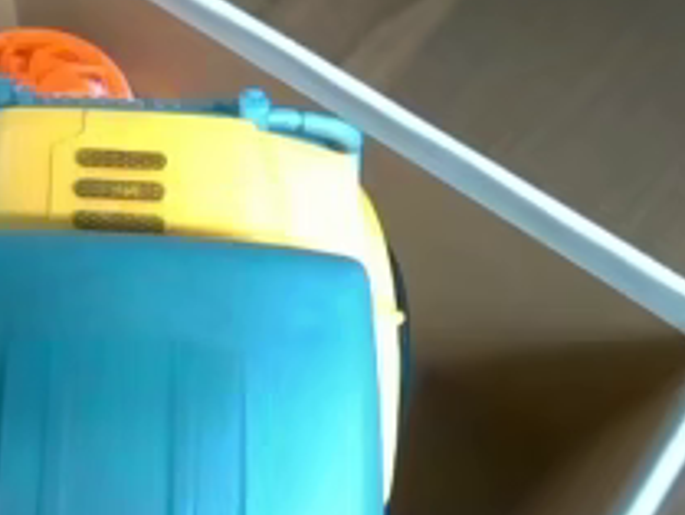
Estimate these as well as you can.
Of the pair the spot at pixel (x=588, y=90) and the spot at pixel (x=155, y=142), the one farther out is the spot at pixel (x=588, y=90).
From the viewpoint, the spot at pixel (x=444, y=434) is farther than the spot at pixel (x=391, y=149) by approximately 2.9 in.
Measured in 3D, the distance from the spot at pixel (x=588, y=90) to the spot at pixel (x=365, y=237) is 10.7 in.
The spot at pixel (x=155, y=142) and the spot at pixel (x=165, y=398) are 1.0 in apart.
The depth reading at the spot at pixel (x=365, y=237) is 3.9 in.
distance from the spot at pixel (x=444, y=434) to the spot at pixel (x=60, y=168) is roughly 8.6 in
